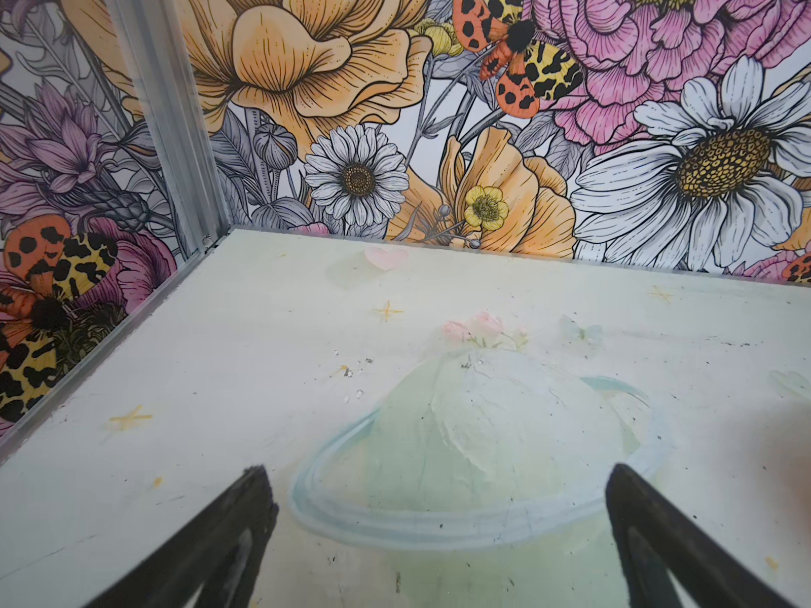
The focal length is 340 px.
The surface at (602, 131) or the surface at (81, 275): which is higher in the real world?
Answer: the surface at (602, 131)
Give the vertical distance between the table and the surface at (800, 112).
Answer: about 0.187 m
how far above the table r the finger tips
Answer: about 0.122 m
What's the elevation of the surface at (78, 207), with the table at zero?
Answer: about 0.067 m
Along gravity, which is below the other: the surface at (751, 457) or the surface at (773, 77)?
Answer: the surface at (751, 457)
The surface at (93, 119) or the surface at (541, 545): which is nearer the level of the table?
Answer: the surface at (541, 545)
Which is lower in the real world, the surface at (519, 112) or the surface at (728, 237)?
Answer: the surface at (728, 237)
